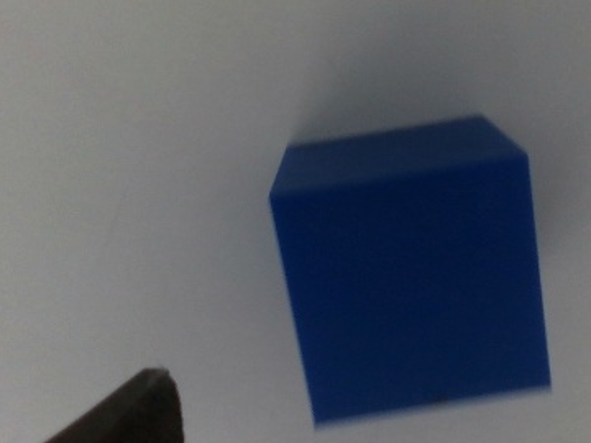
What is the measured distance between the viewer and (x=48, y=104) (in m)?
0.181

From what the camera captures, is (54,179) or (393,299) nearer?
(393,299)

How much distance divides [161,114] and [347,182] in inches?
2.59

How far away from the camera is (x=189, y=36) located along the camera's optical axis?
175 mm

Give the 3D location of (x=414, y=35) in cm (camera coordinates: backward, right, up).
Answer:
(-17.2, 2.8, 4.3)

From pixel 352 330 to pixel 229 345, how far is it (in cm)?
6.5

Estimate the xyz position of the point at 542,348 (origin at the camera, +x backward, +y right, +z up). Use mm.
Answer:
(-137, 47, -24)

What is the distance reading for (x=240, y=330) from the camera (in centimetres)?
19.5

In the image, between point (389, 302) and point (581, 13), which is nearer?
point (389, 302)

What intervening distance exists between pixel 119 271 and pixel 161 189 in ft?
0.080

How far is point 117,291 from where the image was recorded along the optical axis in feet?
0.634

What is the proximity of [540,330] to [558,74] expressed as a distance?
0.224ft

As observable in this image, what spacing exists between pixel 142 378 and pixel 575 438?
0.137m

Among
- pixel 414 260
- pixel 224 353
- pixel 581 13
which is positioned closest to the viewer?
pixel 414 260

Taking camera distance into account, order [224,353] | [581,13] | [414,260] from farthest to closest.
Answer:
[224,353] → [581,13] → [414,260]

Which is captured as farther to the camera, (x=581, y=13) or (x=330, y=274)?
(x=581, y=13)

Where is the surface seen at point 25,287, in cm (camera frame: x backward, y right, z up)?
(-19.4, -6.8, -1.7)

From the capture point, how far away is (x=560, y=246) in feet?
0.604

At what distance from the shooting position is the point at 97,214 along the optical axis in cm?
18.8

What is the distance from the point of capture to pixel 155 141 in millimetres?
182

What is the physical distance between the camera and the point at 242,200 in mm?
185

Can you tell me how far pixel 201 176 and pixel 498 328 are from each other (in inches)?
3.28

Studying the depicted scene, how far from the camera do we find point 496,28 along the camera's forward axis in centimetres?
17.0
